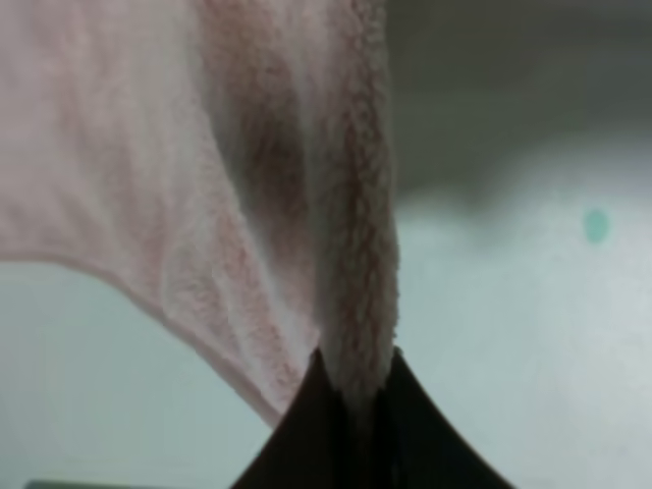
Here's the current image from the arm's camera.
### Say whether the spot at pixel column 473, row 53 is located less than 30 cm from the camera that shot this.
[A] Yes
[B] No
[A] Yes

### Which sits in front relative to the camera, the spot at pixel column 75, row 406 or the spot at pixel column 431, row 45?
[A] the spot at pixel column 431, row 45
[B] the spot at pixel column 75, row 406
[A] the spot at pixel column 431, row 45

### Distance from camera: which is greater, the spot at pixel column 251, row 417 or the spot at pixel column 395, row 62?
[A] the spot at pixel column 395, row 62
[B] the spot at pixel column 251, row 417
[B] the spot at pixel column 251, row 417

### Give me the depth of the spot at pixel column 406, row 21.
[A] 31 cm
[B] 5 cm
[C] 9 cm
[D] 17 cm
[D] 17 cm

